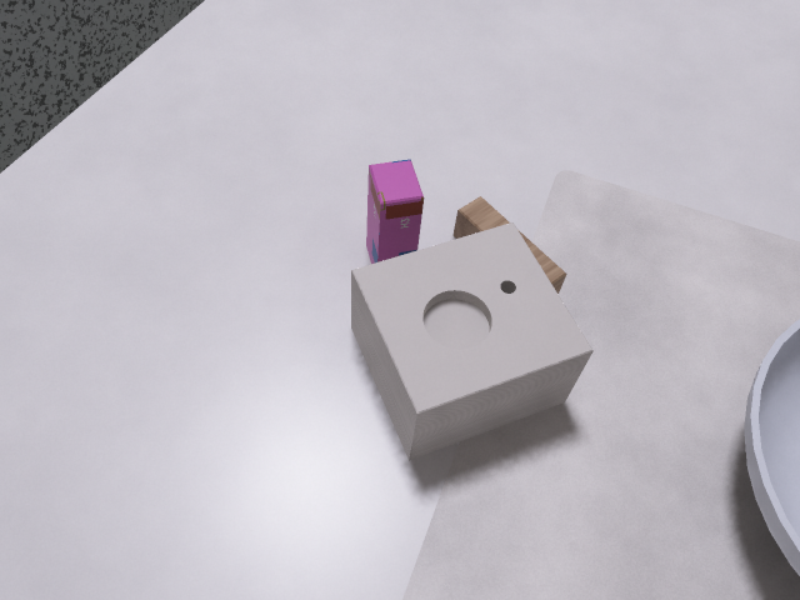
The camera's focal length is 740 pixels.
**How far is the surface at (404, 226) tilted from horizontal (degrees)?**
90

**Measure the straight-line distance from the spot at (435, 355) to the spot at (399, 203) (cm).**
7

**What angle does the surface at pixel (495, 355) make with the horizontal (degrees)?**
0

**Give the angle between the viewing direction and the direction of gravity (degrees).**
34

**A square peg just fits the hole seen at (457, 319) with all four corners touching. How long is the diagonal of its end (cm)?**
3

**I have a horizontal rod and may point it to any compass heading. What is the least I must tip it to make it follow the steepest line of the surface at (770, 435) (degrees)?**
39

